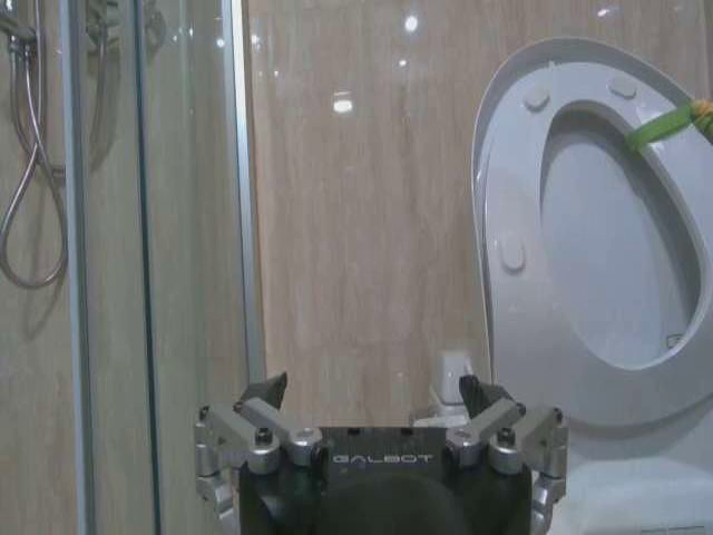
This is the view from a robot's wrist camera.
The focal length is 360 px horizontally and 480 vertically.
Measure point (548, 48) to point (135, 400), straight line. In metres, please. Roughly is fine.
approx. 0.73 metres
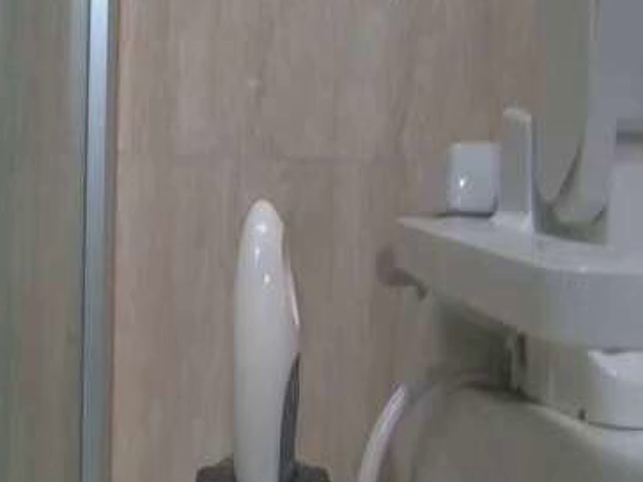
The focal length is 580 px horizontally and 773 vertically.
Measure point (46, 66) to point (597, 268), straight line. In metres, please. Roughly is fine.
approx. 0.53 metres
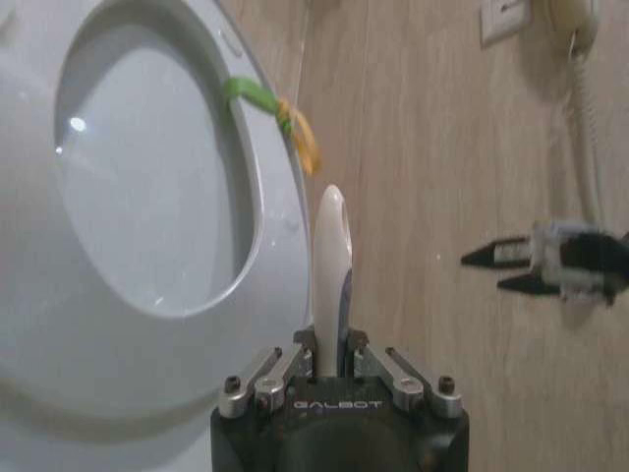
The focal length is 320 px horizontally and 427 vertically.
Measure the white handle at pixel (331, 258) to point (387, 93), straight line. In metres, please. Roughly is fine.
approx. 0.72 metres
